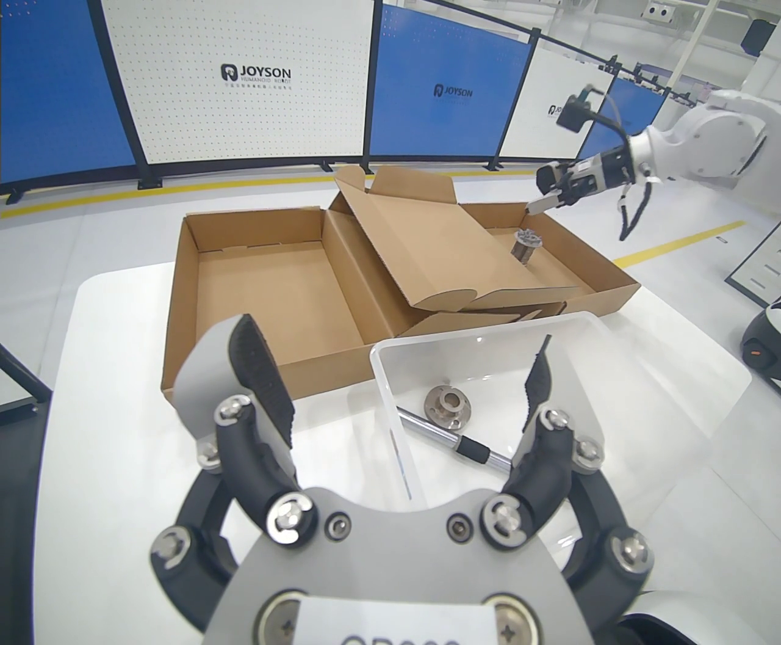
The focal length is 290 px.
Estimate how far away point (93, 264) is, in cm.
127.8
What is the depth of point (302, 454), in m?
0.307
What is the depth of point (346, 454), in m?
0.312
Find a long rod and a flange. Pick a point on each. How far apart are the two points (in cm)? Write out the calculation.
Long rod: pixel (454, 443), depth ≈ 32.4 cm
Flange: pixel (449, 404), depth ≈ 34.7 cm
Difference across the image ≈ 3.8 cm
Depth difference = 34.7 - 32.4 = 2.3 cm
Distance = sqrt(difference across the image^2 + depth difference^2) = sqrt(3.8^2 + 2.3^2) = 4.4 cm
